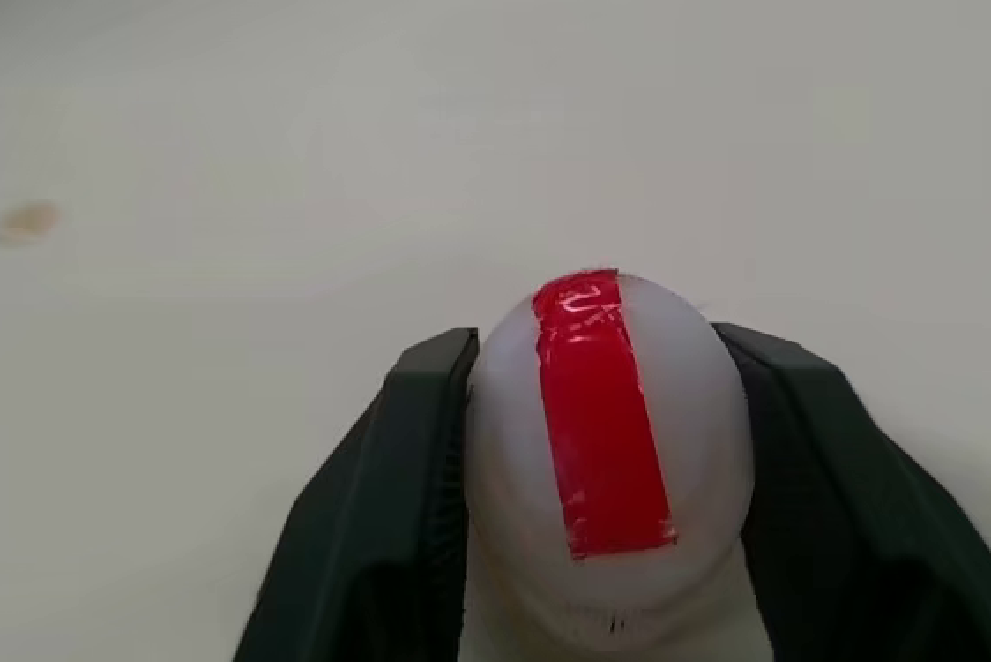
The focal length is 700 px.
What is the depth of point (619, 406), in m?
0.072
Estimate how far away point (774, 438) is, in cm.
7.4
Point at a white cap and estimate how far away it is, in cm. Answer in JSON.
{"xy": [610, 443], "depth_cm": 7.1}
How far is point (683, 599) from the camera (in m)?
0.078
